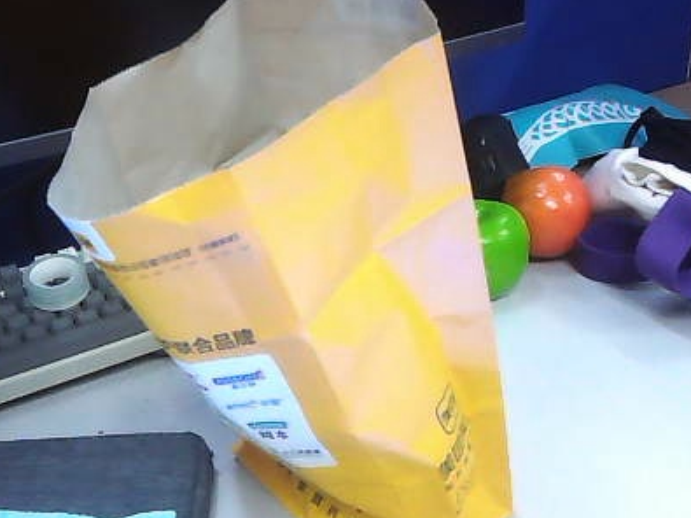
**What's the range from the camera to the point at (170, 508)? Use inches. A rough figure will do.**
It's 17 inches away.

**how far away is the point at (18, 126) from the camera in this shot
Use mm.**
About 520 millimetres.

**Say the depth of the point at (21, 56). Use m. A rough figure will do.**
The point at (21, 56) sits about 0.50 metres away.

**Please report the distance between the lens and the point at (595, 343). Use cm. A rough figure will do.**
Estimated at 58 centimetres.

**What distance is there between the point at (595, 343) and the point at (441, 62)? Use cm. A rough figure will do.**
roughly 36 centimetres

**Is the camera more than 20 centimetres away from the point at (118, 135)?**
Yes.

